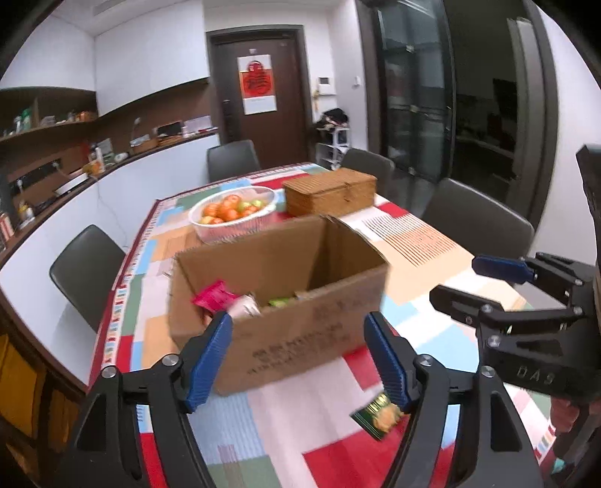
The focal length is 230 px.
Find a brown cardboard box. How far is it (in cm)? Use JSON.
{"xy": [316, 256], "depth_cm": 36.5}
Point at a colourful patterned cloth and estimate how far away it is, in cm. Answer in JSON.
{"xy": [289, 433], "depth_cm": 21.7}
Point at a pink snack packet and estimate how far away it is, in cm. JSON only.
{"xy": [216, 297], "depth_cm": 29.2}
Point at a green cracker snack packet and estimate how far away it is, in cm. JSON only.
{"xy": [380, 416], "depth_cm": 21.3}
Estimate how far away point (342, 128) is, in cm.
193.9
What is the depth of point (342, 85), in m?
1.785
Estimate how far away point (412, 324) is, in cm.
32.6
